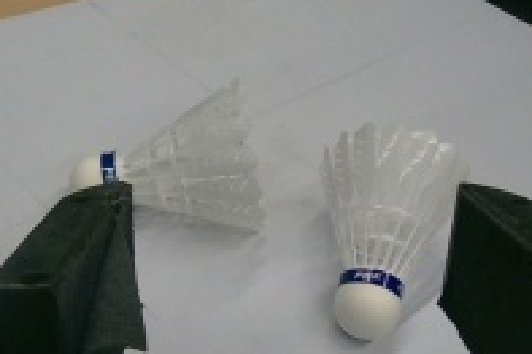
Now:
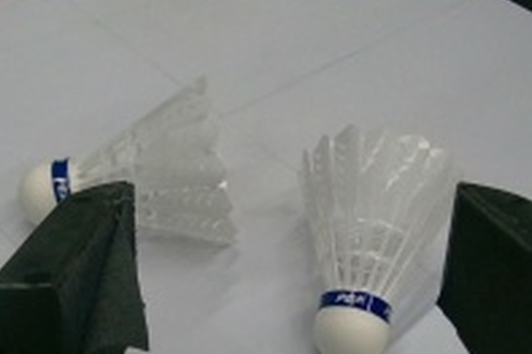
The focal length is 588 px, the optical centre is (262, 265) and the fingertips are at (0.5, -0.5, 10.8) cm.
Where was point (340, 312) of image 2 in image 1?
[358, 288]
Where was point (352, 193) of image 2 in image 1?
[369, 183]
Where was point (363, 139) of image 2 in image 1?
[379, 135]
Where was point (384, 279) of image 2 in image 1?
[398, 259]
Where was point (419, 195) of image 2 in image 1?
[430, 186]
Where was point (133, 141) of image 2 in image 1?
[172, 137]
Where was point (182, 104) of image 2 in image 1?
[218, 102]
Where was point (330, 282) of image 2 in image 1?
[349, 263]
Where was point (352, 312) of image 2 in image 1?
[369, 287]
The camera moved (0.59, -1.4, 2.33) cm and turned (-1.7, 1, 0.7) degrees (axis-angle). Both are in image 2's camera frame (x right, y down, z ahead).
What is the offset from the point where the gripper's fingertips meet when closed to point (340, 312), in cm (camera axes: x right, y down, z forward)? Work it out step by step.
In image 1: (358, 288)
Lens distortion: small
With the camera's turn undone = (358, 288) rotated by (1.7, -1, -0.7) degrees = (348, 269)
Disparity in y = 269 - 312 = -43 px
Pixels from centre = 269 - 265 = 4 px
Depth = (focal length * move down - pixels from centre * move ahead) / disparity = (588 * (-1.4) - 4 * 2.33) / (-43) = (-823.2 - 9.32) / (-43) = -832.52 / (-43) = 19.4 cm
Right of the camera = (x - centre x) * depth / focal length = (340 - 262) * 19.4 / 588 = 2.6 cm
Down from the camera = (y - centre y) * depth / focal length = (312 - 265) * 19.4 / 588 = 1.6 cm
Offset = (right, down, depth) - fingertips = (2.6, 1.6, 19.4) - (0.5, -0.5, 10.8) = (2.1, 2.1, 8.6) cm
Would closing now pinch that exact spot? no
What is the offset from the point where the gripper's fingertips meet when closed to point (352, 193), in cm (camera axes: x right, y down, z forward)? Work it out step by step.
In image 1: (369, 183)
Lens distortion: small
With the camera's turn undone = (369, 183) rotated by (1.7, -1, -0.7) degrees = (358, 164)
Disparity in y = 164 - 193 = -29 px
Pixels from centre = 164 - 265 = -101 px
Depth = (focal length * move down - pixels from centre * move ahead) / disparity = (588 * (-1.4) - (-101) * 2.33) / (-29) = (-823.2 - (-235.33)) / (-29) = -587.87 / (-29) = 20.3 cm
Right of the camera = (x - centre x) * depth / focal length = (352 - 262) * 20.3 / 588 = 3.1 cm
Down from the camera = (y - centre y) * depth / focal length = (193 - 265) * 20.3 / 588 = -2.5 cm
Offset = (right, down, depth) - fingertips = (3.1, -2.5, 20.3) - (0.5, -0.5, 10.8) = (2.6, -2.0, 9.5) cm
Would closing now pinch that exact spot? no
